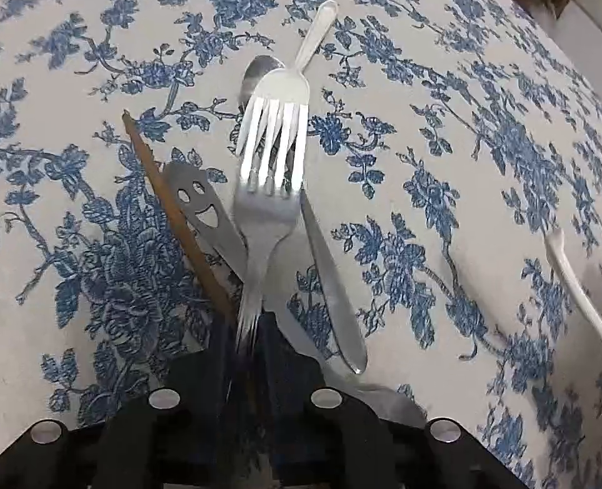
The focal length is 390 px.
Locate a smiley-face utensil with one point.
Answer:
(195, 204)

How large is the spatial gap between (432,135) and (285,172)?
9.3 cm

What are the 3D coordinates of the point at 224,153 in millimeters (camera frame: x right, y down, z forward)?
(-33, -39, 160)

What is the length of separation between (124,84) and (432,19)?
0.781 feet

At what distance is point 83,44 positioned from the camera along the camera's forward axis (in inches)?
6.72

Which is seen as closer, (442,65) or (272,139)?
(272,139)

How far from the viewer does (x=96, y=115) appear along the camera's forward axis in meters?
0.154

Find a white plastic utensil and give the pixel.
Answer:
(317,32)

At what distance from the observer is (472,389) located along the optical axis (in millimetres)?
145

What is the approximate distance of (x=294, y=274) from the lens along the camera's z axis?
0.146 m

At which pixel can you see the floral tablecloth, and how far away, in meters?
[58, 54], 0.164 meters

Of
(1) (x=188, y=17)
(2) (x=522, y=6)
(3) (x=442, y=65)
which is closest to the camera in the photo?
(1) (x=188, y=17)

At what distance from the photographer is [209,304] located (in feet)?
0.440

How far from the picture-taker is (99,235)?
0.437 feet

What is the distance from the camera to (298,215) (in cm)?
15.5

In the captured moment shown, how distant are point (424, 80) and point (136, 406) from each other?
228 millimetres

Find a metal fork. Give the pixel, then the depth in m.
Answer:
(267,211), 0.152 m

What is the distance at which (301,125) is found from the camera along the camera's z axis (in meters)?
0.162

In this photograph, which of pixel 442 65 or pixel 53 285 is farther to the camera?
pixel 442 65

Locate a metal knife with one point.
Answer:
[333,298]

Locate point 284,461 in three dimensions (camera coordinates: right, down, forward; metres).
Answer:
(-0.002, 0.043, 0.067)

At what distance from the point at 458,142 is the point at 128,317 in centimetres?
18.7
